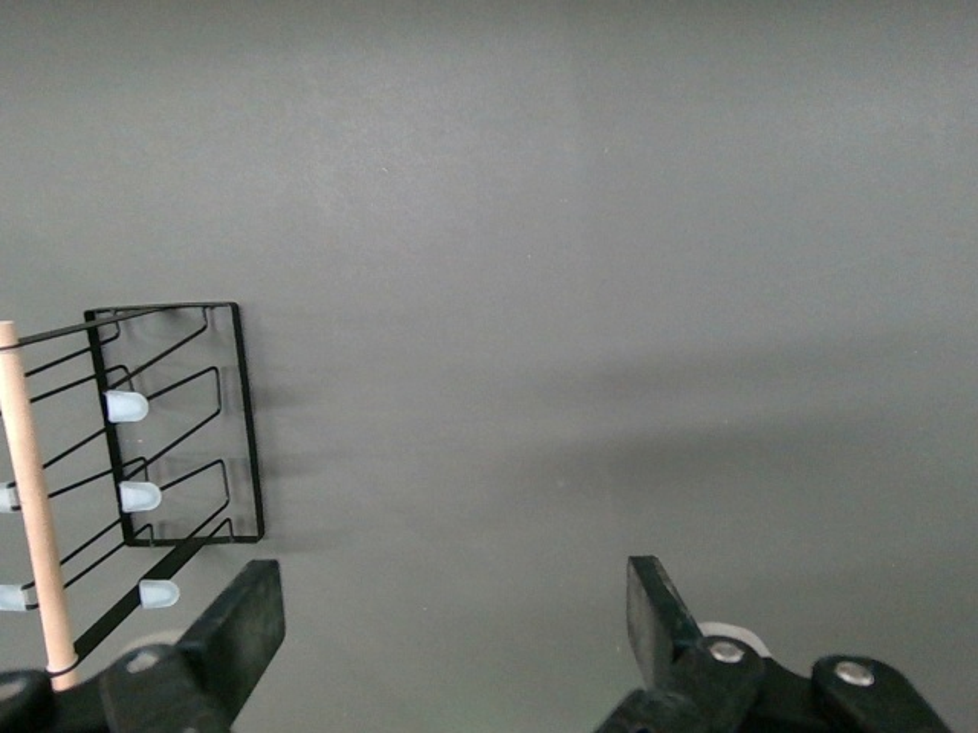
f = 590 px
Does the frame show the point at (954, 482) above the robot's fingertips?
yes

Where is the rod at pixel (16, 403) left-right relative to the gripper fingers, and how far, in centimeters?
left 25.7

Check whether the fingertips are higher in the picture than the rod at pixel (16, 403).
no

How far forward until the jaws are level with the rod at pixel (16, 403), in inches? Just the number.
6.6

